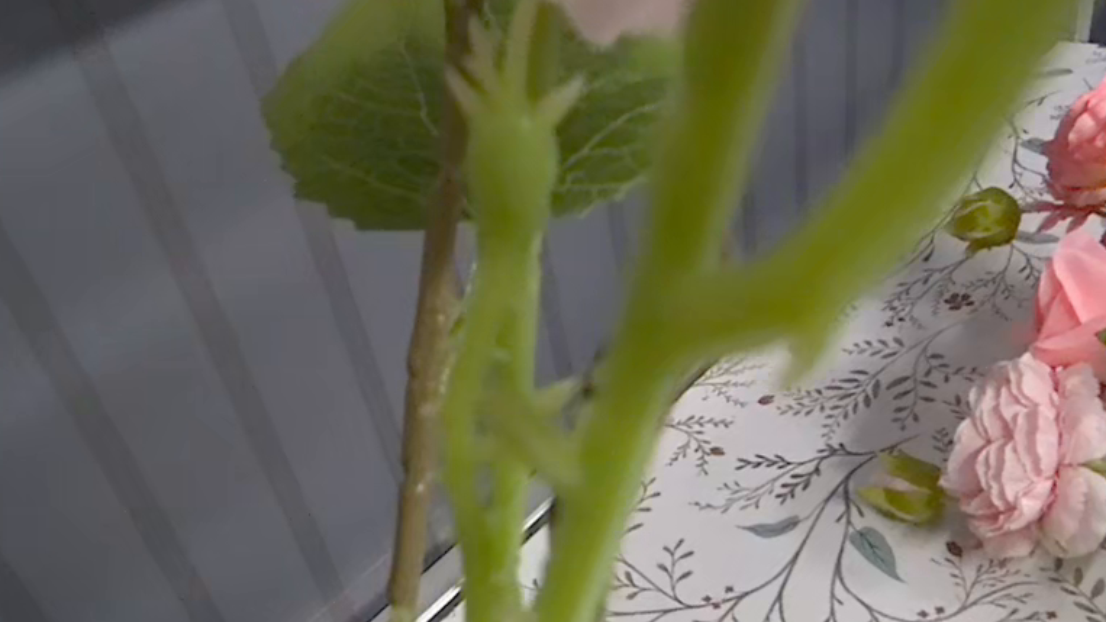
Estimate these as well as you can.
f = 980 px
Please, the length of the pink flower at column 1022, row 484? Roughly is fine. It's 7 cm long.
